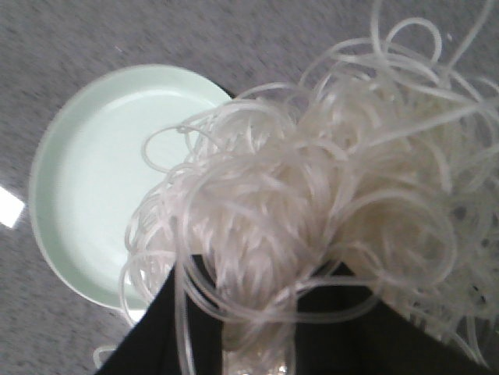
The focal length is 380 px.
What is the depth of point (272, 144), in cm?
12.6
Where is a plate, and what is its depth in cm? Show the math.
Position in the image: (92, 177)
Edge pixels: (54, 270), (164, 66)
Apparent size = √((164 − 54)² + (270 − 66)²) = 232 px
Physical size ≈ 17.4 cm
Depth = focal length × physical size / apparent size = 380 × 17.4 / 232 = 28.5 cm
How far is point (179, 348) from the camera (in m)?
0.073
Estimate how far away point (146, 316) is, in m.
0.081
